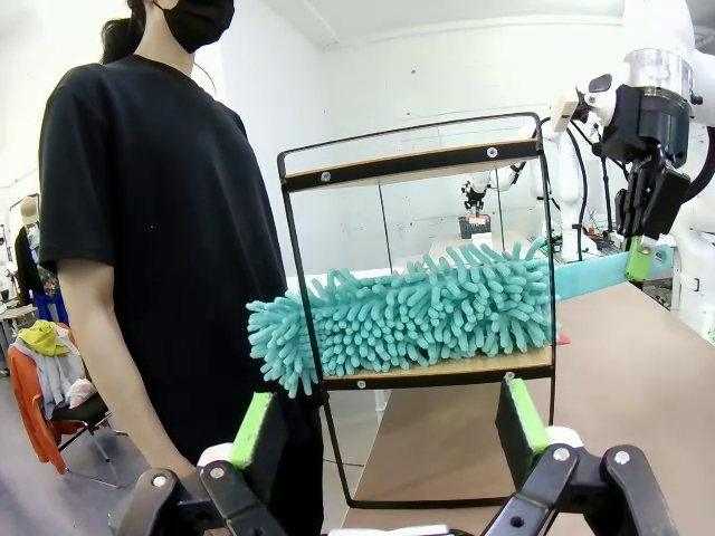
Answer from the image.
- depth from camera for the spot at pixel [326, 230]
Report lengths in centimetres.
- Roughly 314.6 centimetres.
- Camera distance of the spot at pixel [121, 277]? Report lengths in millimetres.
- Roughly 394 millimetres.
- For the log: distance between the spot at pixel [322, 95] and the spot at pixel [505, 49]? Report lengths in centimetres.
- Roughly 163.2 centimetres.
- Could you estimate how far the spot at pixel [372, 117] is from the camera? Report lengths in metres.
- Roughly 3.234 metres.
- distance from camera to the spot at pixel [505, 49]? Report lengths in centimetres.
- Roughly 288.0 centimetres.
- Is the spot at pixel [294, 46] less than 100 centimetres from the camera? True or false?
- False.
